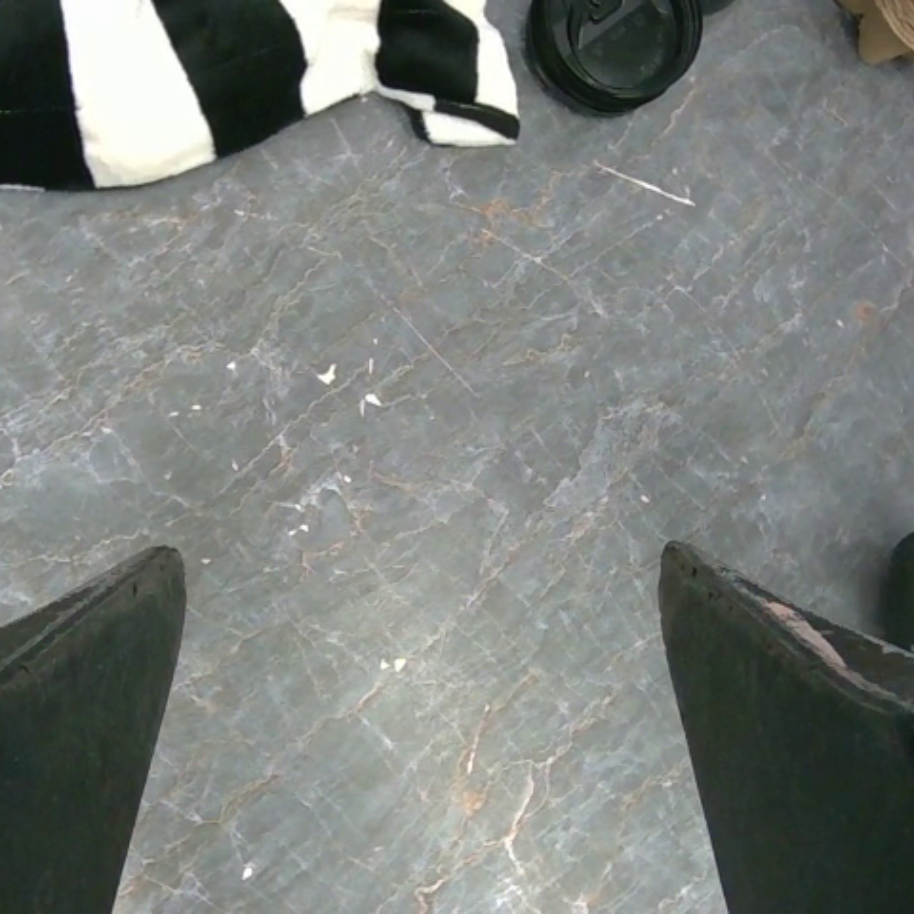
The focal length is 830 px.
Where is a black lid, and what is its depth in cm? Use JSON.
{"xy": [614, 48], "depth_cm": 47.0}
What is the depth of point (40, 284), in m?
0.37
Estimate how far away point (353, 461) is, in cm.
40.2
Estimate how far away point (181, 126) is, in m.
0.37
